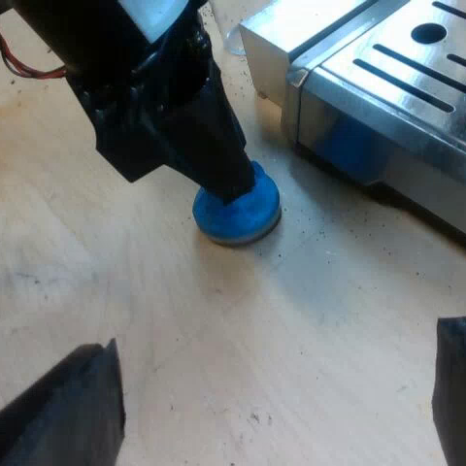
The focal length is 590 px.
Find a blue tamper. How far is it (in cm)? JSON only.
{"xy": [240, 216], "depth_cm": 32.5}
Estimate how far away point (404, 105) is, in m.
0.296
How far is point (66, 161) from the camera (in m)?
0.409
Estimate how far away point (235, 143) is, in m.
0.282
